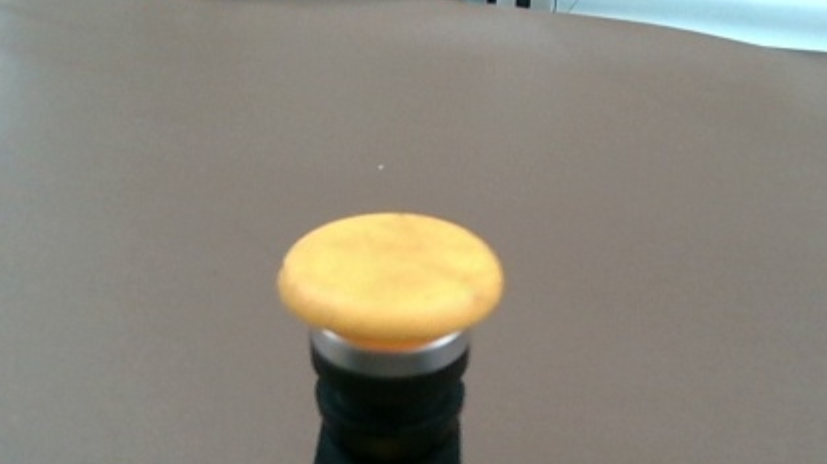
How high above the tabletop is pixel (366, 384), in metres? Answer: 0.060 metres
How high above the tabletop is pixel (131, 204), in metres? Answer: 0.000 metres
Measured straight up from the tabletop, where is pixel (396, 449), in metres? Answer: 0.043 metres
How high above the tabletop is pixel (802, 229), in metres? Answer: 0.000 metres
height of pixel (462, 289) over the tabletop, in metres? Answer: 0.078 metres
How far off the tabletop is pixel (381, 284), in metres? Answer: 0.078 metres
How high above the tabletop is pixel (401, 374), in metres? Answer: 0.062 metres
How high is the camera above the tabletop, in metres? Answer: 0.142 metres
